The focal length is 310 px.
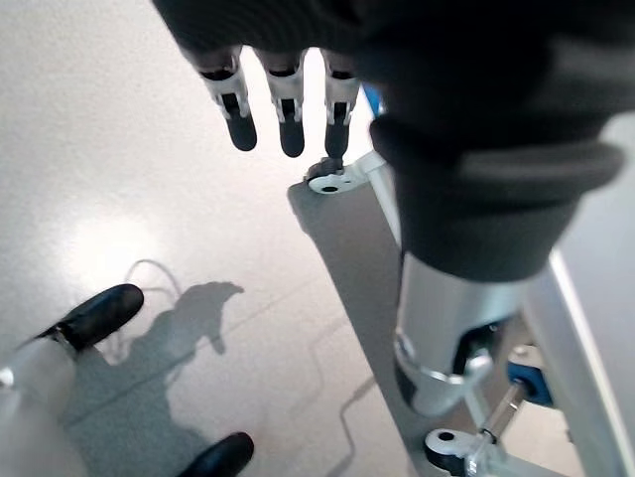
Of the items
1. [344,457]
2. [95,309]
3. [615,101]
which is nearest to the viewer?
[615,101]

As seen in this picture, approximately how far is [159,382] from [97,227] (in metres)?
0.306

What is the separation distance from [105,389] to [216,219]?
0.361 meters

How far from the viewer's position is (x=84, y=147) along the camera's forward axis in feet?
1.894

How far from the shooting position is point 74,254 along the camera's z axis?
556mm

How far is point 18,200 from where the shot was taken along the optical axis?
538mm

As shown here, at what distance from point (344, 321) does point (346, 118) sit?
0.580 m

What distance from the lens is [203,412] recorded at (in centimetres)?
59.0

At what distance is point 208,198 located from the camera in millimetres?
636

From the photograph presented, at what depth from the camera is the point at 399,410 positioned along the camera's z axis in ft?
2.383

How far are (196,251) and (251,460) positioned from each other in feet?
1.390

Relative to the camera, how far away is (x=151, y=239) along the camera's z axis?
596 millimetres

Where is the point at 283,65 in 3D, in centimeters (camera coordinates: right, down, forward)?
(-1.9, -8.6, 14.0)

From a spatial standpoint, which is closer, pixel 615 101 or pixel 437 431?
pixel 615 101

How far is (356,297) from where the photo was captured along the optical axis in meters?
0.720

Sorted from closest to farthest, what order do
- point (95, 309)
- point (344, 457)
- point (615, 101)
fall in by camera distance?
point (615, 101) → point (95, 309) → point (344, 457)

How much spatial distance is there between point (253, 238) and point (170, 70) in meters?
0.385

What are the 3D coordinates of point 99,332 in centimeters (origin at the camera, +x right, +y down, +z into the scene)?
(-38.5, 13.1, 53.2)

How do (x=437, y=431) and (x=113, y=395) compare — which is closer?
(x=113, y=395)

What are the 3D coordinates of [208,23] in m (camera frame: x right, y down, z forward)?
(-0.026, -0.051, 0.069)

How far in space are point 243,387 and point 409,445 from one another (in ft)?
1.369

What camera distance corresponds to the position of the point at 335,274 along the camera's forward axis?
0.708 metres

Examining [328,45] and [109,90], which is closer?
[328,45]
